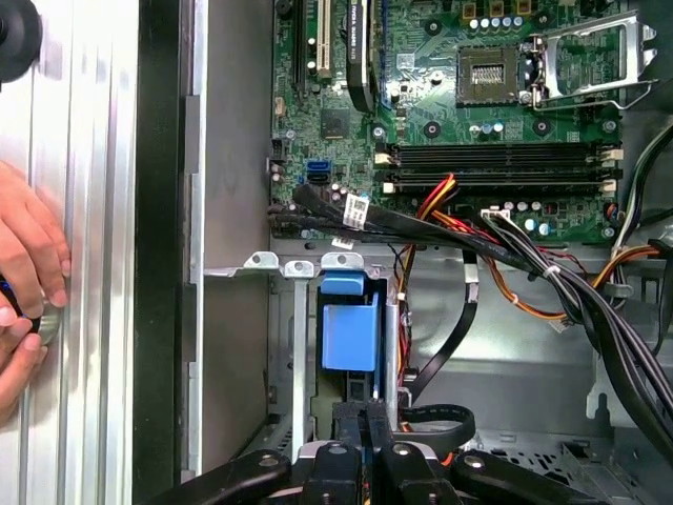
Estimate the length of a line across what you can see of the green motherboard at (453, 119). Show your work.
Physical span ≈ 24.0 cm
Edge pixels: (273, 117), (618, 122)
Span in pixels = √((618 - 273)² + (122 - 117)²) = 345 px
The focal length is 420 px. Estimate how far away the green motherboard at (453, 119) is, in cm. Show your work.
Depth = focal length · physical span / span in pixels = 420 · 24.0 / 345 = 29.2 cm
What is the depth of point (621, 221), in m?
0.276
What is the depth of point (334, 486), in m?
0.090
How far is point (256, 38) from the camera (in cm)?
28.3
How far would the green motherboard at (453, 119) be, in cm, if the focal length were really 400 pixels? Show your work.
Depth = focal length · physical span / span in pixels = 400 · 24.0 / 345 = 27.8 cm
